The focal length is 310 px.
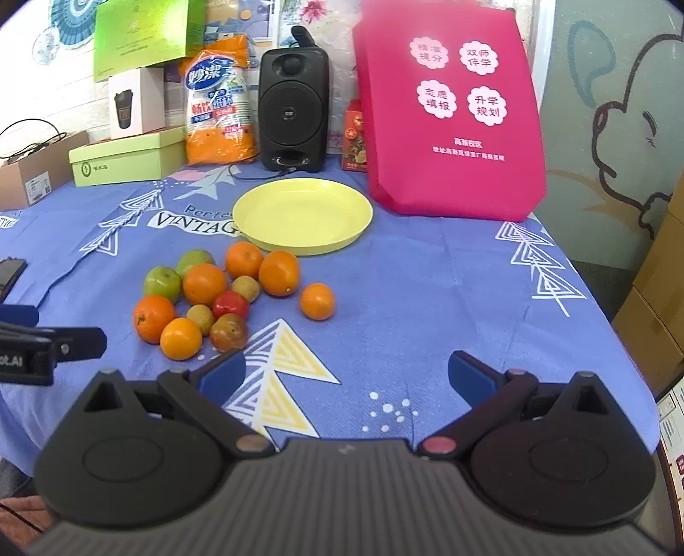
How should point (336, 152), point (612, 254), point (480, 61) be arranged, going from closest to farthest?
1. point (480, 61)
2. point (336, 152)
3. point (612, 254)

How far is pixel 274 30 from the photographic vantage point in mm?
500

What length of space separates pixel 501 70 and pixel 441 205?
288mm

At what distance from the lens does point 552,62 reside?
1.555 ft

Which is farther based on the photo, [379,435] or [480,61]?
[480,61]

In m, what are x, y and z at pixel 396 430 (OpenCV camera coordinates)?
(0.033, 0.101, 0.185)

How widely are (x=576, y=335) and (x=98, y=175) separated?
0.87m

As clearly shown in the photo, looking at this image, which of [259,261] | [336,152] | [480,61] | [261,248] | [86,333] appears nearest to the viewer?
[86,333]

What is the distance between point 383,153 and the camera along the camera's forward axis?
41.8 centimetres

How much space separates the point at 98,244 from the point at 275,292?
0.949 ft

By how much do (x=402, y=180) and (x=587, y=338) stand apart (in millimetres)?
313

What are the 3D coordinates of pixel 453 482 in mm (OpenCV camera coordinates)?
(19, 36, 45)

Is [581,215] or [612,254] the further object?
[612,254]

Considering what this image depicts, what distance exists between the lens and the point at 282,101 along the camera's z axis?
0.49 meters

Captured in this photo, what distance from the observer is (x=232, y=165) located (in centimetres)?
58.0

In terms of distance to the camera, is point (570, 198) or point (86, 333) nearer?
point (86, 333)

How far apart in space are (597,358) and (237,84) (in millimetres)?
723

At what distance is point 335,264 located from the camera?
1.160 ft

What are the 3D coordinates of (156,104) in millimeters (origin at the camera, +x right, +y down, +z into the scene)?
(-416, -374, 539)

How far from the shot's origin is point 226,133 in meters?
0.55

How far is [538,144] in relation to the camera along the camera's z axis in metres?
0.43

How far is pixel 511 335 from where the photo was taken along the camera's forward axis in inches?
10.45

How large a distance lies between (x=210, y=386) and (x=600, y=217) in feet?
3.29
